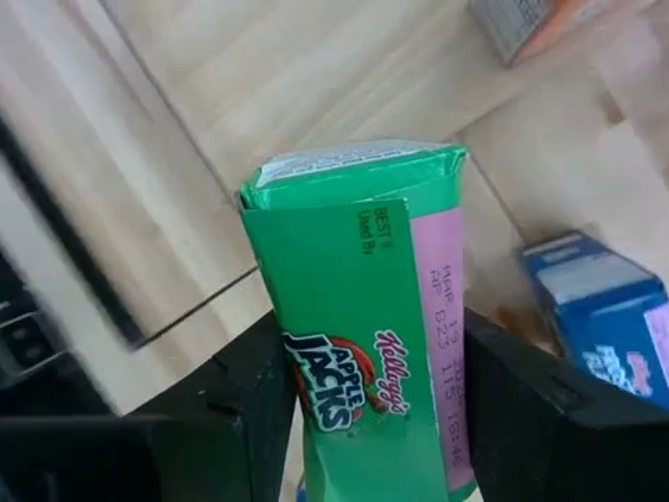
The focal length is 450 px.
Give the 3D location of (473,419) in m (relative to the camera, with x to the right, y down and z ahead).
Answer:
(0.027, 0.032, 0.088)

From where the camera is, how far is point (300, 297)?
8.4 centimetres

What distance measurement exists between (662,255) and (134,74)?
1.237ft

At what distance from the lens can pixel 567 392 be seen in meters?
0.066

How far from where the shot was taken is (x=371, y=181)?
79 mm

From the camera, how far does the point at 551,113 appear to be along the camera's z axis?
279mm

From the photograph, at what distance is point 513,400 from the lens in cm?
7.2

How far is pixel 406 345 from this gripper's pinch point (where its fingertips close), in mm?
25

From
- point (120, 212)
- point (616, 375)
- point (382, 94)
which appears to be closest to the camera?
point (616, 375)

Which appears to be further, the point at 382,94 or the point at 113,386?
the point at 113,386

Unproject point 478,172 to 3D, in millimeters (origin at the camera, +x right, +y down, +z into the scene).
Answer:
(93, -51, 295)

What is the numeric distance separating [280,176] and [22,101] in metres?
0.381

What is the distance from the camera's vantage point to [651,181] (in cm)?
27.4

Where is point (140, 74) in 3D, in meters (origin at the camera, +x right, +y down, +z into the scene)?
(-0.142, -0.129, 0.334)

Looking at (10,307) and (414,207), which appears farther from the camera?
(10,307)

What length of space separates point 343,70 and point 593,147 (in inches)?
6.22

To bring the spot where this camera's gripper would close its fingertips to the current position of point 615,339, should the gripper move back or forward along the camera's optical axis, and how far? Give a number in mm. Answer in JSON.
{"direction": "forward", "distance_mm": 69}

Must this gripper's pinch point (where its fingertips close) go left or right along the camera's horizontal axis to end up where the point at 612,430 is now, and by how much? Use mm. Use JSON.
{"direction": "right", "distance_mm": 20}

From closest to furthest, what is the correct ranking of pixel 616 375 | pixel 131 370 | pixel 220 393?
pixel 220 393, pixel 616 375, pixel 131 370

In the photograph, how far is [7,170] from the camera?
37.9 cm

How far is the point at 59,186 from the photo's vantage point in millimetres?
370

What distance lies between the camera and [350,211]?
7.8 centimetres

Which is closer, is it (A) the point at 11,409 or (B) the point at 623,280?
(B) the point at 623,280

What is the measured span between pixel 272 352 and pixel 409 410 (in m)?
0.030

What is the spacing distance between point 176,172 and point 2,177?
164 mm

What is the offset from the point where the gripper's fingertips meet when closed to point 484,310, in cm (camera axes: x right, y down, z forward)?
(9.1, 2.2, 20.4)

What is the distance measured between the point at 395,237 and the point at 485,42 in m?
0.207
